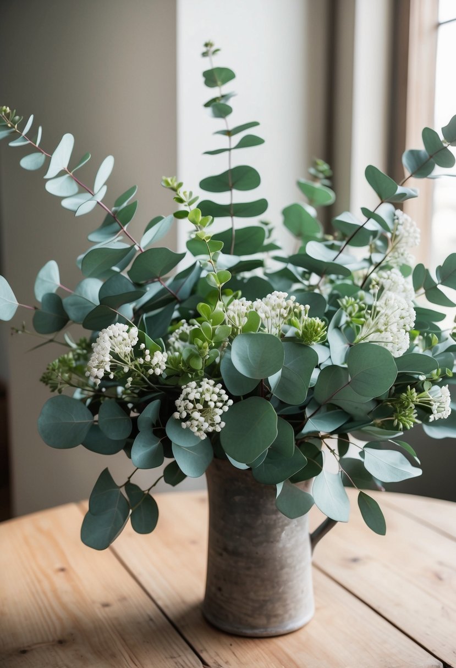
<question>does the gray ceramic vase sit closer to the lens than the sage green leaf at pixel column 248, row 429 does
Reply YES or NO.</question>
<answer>NO</answer>
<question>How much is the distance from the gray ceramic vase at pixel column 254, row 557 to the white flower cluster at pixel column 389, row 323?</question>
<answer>331 mm</answer>
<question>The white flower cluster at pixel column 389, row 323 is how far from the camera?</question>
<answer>1066 mm</answer>
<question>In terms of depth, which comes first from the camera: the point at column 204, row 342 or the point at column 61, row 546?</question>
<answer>The point at column 204, row 342</answer>
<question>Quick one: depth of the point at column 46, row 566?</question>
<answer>1409 mm</answer>
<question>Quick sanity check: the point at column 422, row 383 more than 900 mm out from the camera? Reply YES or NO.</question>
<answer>YES</answer>
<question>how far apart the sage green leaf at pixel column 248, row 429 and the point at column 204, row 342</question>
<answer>107 mm</answer>
